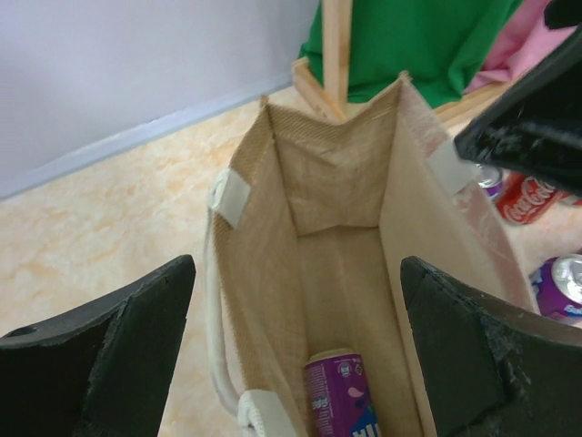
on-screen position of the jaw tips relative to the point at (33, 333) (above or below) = above
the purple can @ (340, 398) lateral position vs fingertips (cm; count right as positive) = 4.4
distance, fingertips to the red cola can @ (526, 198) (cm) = 42.0
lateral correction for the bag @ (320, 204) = right
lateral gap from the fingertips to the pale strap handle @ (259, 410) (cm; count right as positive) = -2.0
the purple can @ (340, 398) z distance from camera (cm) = 35.1
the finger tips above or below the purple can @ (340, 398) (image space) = above
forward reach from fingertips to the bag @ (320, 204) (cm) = 19.4
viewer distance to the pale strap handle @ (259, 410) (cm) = 18.8
